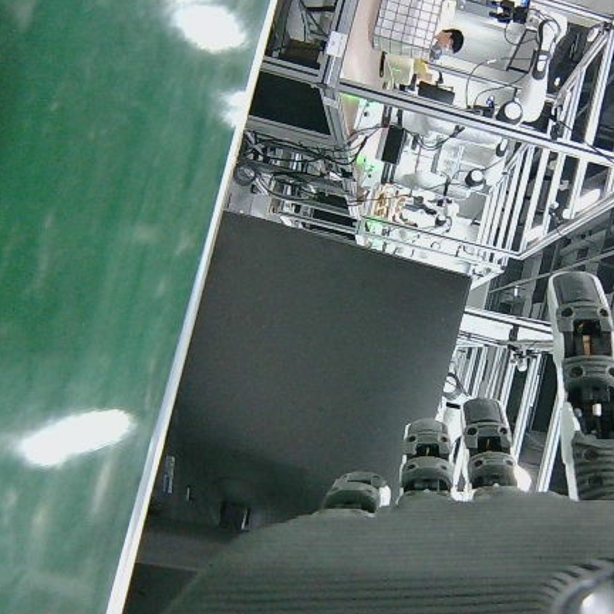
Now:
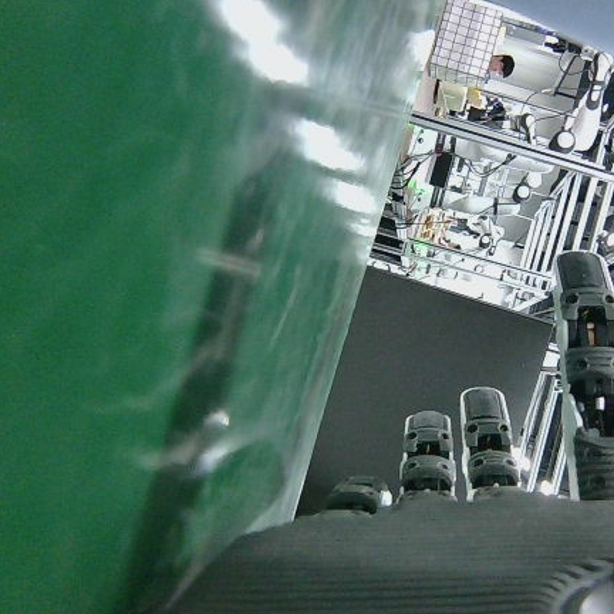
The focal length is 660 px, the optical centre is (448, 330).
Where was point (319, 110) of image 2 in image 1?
out of view
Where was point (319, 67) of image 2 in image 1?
out of view
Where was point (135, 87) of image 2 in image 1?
out of view
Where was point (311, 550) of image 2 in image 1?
on the gripper
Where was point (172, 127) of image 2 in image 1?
out of view
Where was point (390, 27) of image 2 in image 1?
out of view
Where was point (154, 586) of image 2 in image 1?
out of view
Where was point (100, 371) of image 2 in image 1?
out of view
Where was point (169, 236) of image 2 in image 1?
out of view
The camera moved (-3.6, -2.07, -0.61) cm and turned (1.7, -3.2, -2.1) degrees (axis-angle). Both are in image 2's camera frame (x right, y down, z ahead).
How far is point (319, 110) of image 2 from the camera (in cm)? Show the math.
Match in image 1: out of view, so can't triangulate
Depth ≈ 11.9 cm
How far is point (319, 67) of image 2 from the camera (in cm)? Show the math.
Match in image 1: out of view, so can't triangulate
Depth ≈ 11.1 cm
